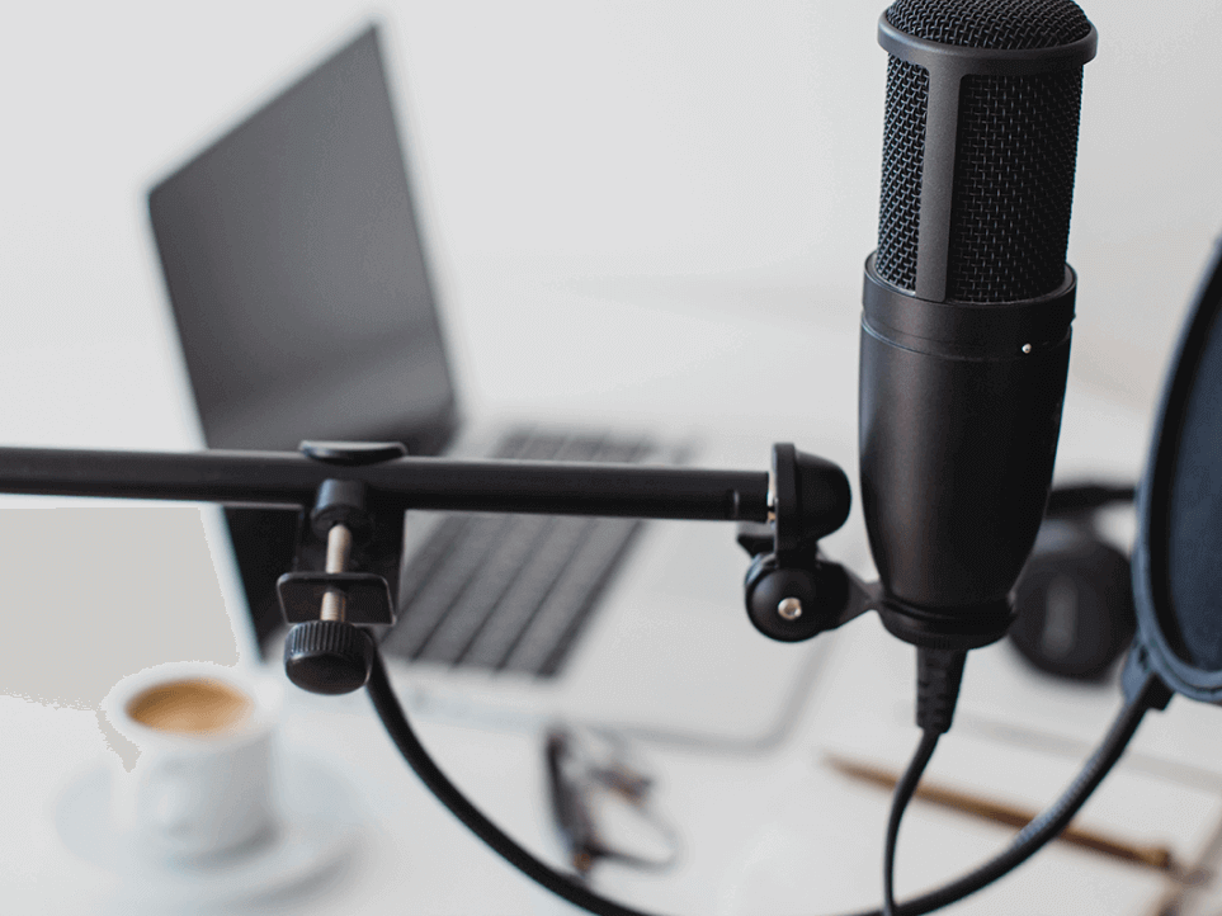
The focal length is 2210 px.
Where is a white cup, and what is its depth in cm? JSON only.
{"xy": [194, 758], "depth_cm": 84.1}
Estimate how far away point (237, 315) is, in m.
0.98
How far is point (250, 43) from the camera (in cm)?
140.9
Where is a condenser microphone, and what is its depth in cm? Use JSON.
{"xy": [970, 300], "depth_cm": 55.2}
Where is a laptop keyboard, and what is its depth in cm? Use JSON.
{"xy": [513, 571], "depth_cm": 106.0}
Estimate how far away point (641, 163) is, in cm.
143.7
